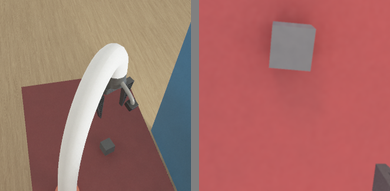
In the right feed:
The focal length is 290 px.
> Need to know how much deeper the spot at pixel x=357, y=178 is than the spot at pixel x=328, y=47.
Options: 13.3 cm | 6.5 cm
6.5 cm
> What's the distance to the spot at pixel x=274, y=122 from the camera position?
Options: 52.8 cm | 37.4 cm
37.4 cm
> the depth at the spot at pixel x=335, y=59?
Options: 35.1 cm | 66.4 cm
35.1 cm
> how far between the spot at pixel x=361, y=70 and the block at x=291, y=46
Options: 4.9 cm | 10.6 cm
10.6 cm
